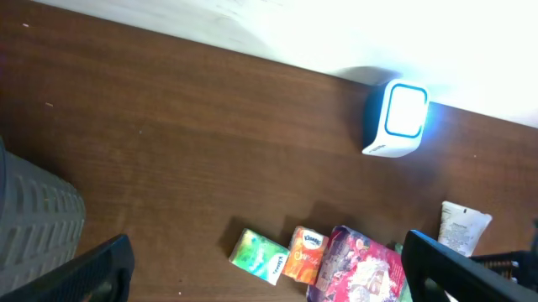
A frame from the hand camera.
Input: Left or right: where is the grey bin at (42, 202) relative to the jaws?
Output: left
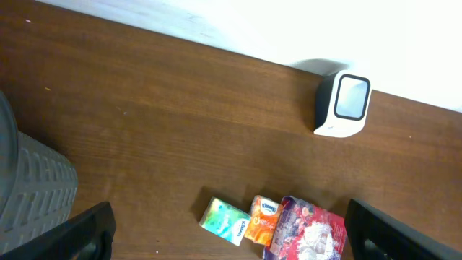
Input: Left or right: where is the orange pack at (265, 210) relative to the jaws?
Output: right
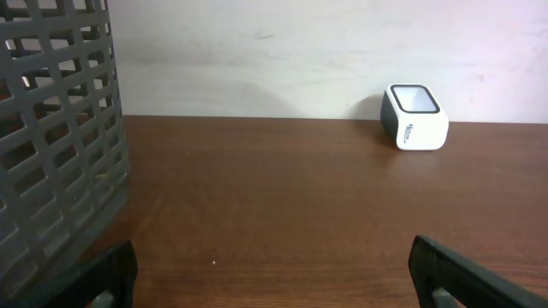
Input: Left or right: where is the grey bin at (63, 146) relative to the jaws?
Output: left
